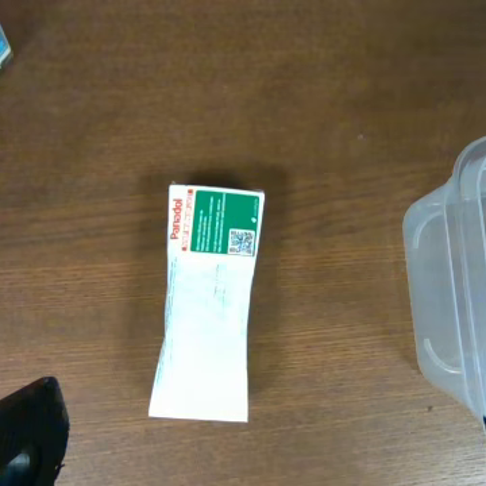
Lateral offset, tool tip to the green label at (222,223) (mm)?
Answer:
Around 32 millimetres left.
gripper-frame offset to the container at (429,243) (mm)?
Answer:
Move the gripper 91 millimetres right, 46 millimetres down and 172 millimetres forward.
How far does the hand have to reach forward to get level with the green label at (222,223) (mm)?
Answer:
Close to 142 millimetres.
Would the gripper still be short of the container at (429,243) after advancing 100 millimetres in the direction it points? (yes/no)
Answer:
Yes.
